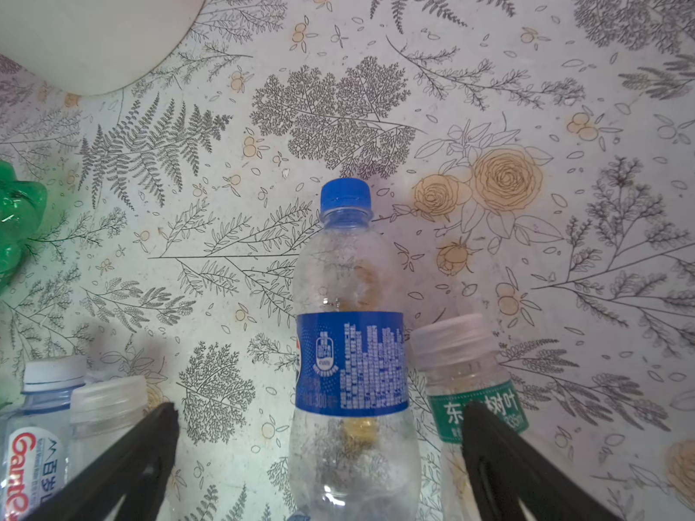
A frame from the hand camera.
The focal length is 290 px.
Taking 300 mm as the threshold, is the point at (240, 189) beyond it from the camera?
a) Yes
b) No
b)
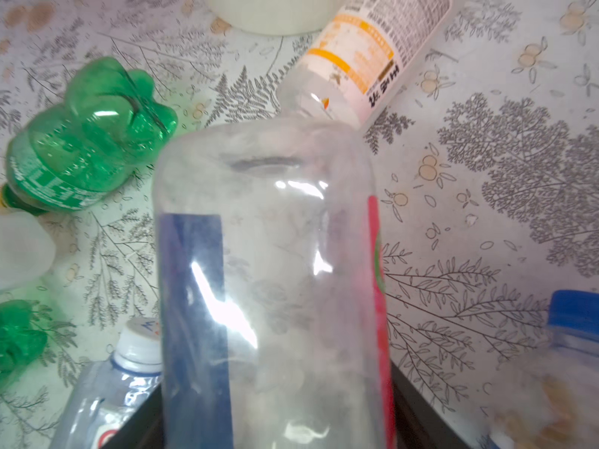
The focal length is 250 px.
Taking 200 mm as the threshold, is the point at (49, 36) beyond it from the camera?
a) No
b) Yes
b)
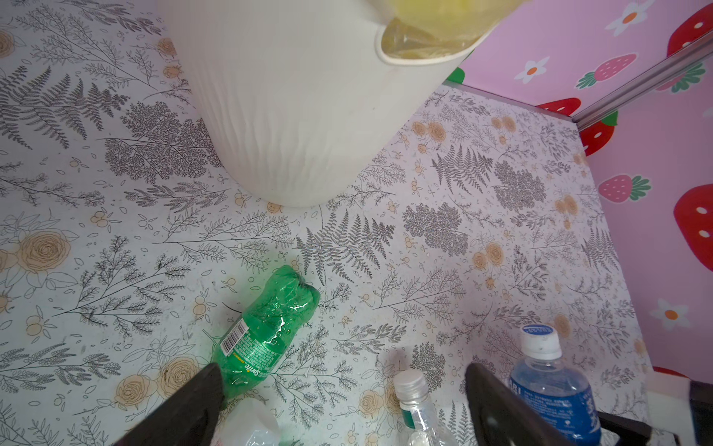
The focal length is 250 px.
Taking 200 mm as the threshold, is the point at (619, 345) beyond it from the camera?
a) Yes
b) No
a)
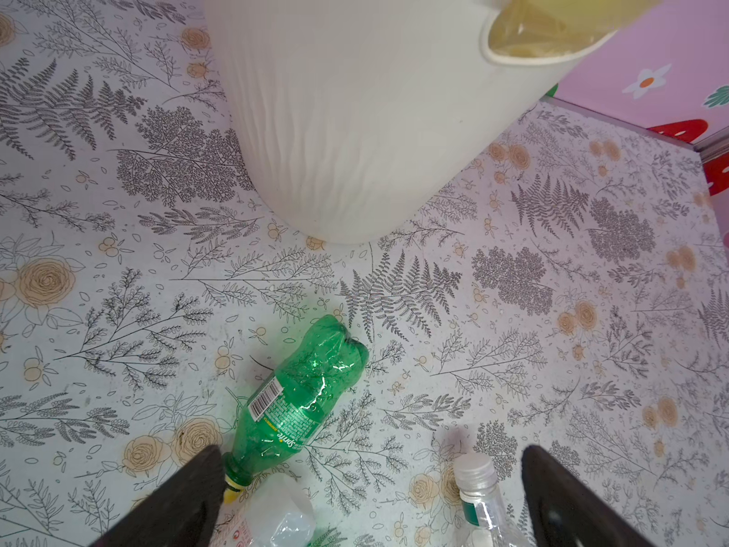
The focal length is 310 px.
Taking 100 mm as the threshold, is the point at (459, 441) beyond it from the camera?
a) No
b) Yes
b)
